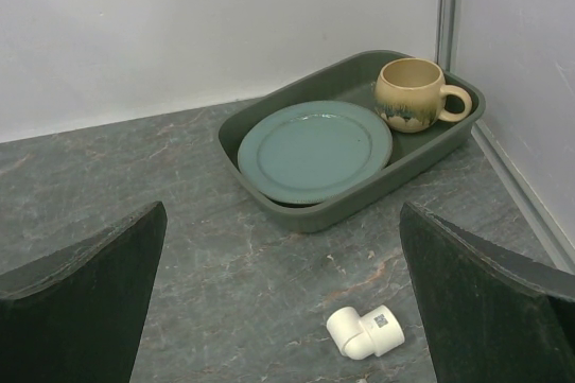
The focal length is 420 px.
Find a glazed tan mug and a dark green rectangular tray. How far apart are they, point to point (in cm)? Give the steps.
Glazed tan mug: pixel (412, 92), depth ≈ 56.0 cm
Dark green rectangular tray: pixel (348, 82), depth ≈ 71.5 cm
Gap in the image plane ≈ 7.5 cm
Depth gap = 71.5 - 56.0 = 15.5 cm
Distance = √(gap in the image plane² + depth gap²) = √(7.5² + 15.5²) = 17.2 cm
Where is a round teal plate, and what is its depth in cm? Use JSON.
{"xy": [311, 151], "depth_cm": 60.0}
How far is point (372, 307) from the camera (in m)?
0.429
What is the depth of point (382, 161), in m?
0.538
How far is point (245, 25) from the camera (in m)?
0.726
